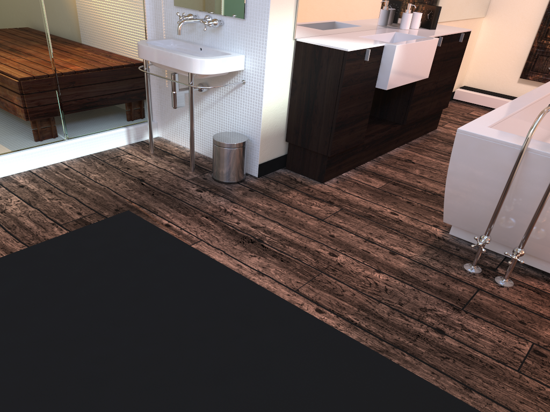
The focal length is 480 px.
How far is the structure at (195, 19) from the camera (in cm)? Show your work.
Endpoints: (177, 24), (222, 21)
Real size ≈ 26.2 cm
Size in pixels = √((222 - 177)² + (24 - 21)²) = 45 px
Depth = focal length · real size / size in pixels = 480 · 26.2 / 45 = 279.5 cm
